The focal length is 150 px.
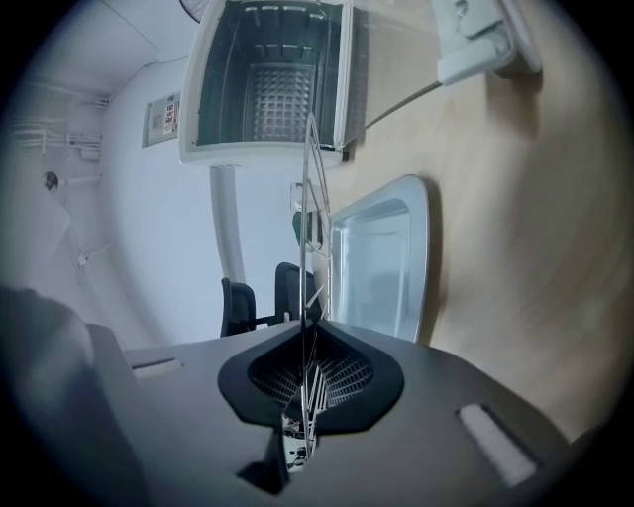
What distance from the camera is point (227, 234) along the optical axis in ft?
4.136

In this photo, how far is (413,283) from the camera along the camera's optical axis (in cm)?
9.6

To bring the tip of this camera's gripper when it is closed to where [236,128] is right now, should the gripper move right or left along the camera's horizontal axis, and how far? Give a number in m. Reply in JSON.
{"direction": "left", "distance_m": 0.115}

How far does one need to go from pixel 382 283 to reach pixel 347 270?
103 mm

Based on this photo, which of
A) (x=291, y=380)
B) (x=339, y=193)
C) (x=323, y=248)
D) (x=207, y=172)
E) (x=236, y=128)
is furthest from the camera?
(x=207, y=172)

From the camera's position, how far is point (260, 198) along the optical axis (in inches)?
47.21

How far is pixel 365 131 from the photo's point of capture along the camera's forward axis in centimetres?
17.2

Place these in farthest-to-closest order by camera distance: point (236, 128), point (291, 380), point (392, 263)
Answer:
point (236, 128) → point (392, 263) → point (291, 380)

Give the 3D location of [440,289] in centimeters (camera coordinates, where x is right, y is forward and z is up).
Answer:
(9.0, 9.1, -3.0)

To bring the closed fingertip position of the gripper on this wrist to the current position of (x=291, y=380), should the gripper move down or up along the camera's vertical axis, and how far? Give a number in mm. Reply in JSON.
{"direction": "down", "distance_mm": 31}

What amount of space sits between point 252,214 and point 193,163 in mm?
1157

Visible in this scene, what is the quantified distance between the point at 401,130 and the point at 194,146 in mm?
267

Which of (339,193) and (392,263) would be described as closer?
(392,263)

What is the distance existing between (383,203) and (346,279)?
165 millimetres

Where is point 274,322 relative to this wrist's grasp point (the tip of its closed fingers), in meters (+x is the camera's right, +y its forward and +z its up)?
(-0.106, 0.261, -0.140)

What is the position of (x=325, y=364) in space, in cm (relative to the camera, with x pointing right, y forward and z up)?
(0.5, 9.0, -8.1)

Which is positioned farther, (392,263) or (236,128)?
(236,128)

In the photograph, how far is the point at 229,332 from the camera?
0.311 metres

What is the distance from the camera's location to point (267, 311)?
1679 millimetres

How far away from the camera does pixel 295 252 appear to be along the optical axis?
1442mm

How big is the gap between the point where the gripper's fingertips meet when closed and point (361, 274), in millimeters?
125

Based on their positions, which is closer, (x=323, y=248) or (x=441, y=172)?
(x=441, y=172)

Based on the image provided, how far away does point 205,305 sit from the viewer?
1.355 m

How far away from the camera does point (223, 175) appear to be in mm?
1065

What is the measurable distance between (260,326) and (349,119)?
48.8 centimetres

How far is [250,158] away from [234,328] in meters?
0.384

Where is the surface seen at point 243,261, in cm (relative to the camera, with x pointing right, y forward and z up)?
(-73.4, 139.2, -12.3)
